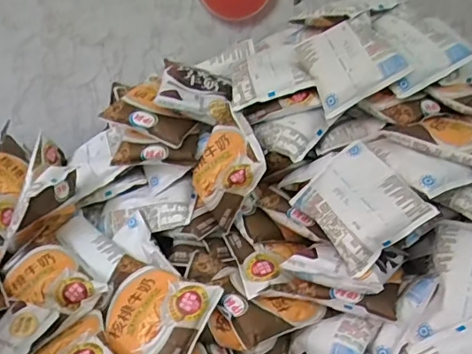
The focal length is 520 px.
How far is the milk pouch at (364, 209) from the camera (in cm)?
50.4
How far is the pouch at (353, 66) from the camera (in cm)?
57.0
